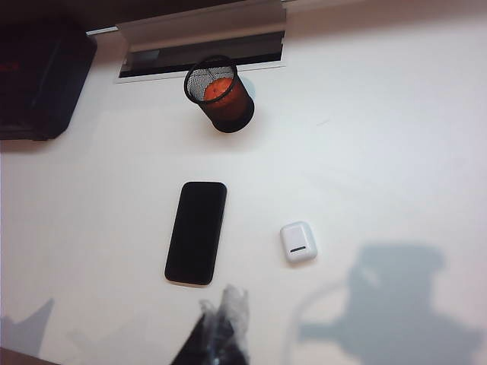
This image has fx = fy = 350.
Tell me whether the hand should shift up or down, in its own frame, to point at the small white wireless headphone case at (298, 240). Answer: To aim directly at the small white wireless headphone case at (298, 240), the end effector must shift, in its own frame, down.
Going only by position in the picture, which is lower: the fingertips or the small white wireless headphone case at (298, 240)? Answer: The fingertips are lower in the picture.
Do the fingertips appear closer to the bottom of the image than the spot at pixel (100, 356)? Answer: No.
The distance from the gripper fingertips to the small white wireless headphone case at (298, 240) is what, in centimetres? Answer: About 39.3 centimetres from the small white wireless headphone case.
